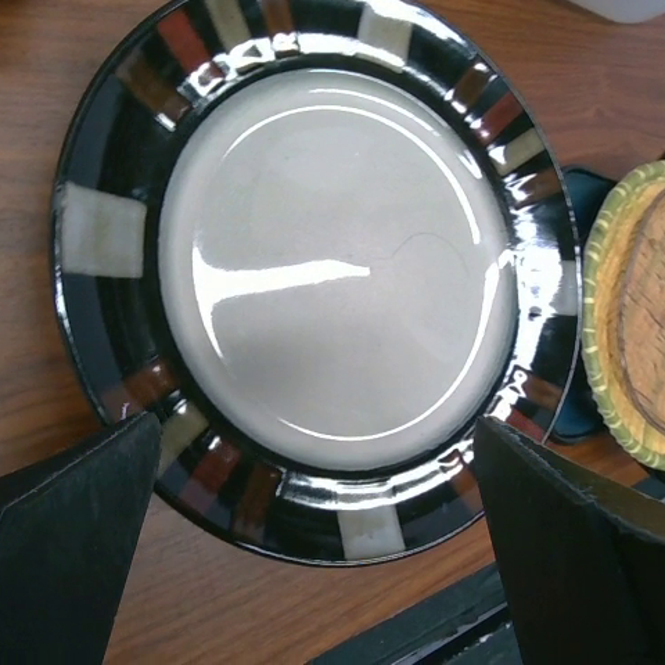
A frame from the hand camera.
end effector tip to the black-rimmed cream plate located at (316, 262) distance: 0.083 m
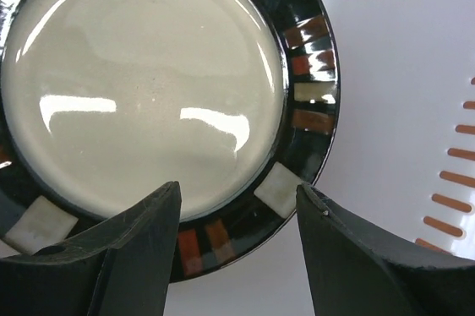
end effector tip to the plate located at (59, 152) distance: 0.110 m
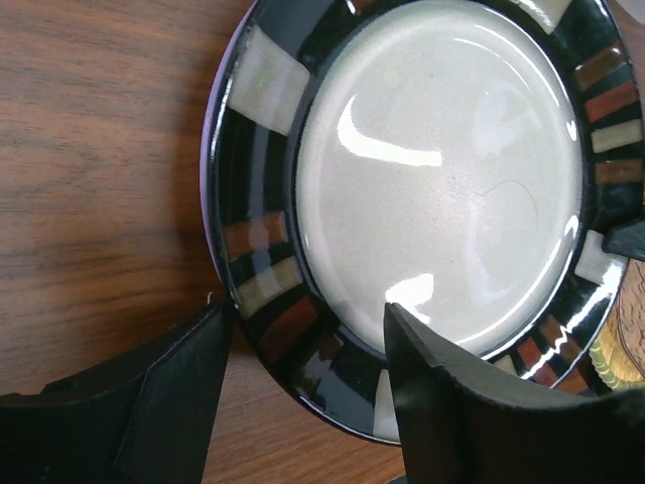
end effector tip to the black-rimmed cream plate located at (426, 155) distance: 0.089 m
